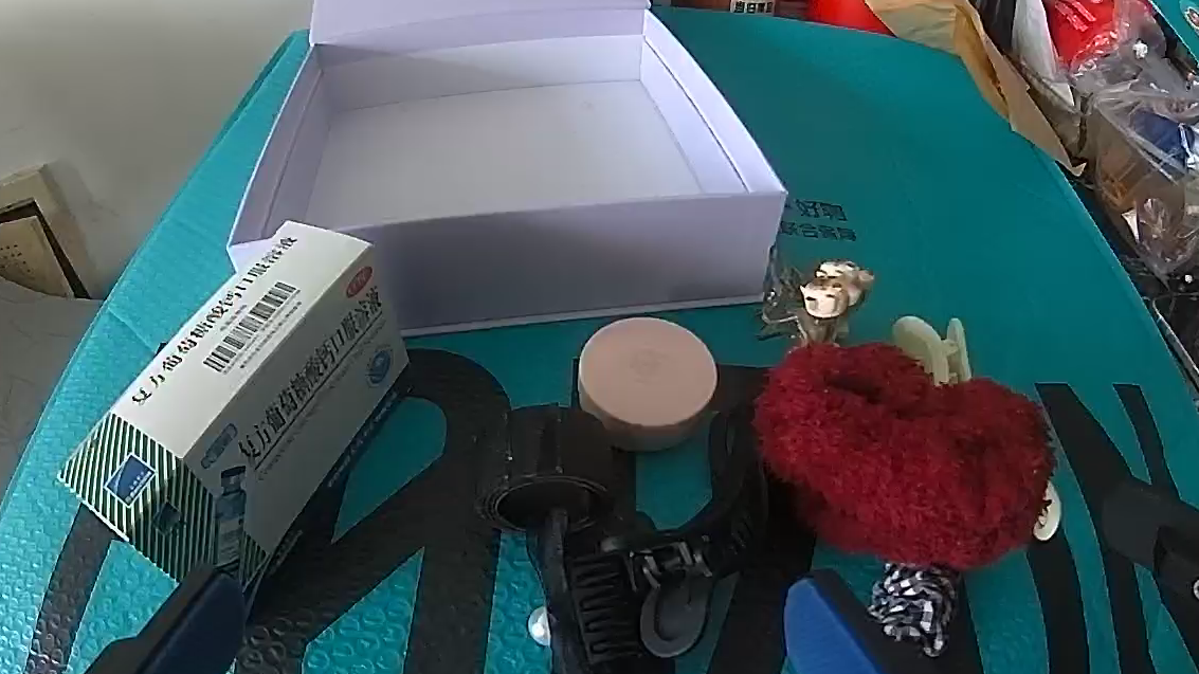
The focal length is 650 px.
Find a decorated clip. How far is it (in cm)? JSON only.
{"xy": [823, 294], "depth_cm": 22.6}
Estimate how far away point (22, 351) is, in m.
0.639
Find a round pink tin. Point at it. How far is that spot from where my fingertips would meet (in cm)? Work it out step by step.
Where the fingertips would meet: at (516, 543), depth ≈ 13.1 cm
Round pink tin: at (649, 385), depth ≈ 23.0 cm
Forward = object depth - fingertip depth = 23.0 - 13.1 = 9.9 cm
Right of the fingertips ≈ 4.7 cm
Down from the fingertips ≈ -3.0 cm
Distance = √(forward² + right² + down²) = √(9.9² + 4.7² + (-3.0)²) = 11.4 cm
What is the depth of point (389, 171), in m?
0.360
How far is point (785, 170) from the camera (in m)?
0.353
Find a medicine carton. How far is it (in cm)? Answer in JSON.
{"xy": [251, 400], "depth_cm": 17.6}
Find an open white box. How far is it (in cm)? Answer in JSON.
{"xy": [526, 137], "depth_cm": 37.7}
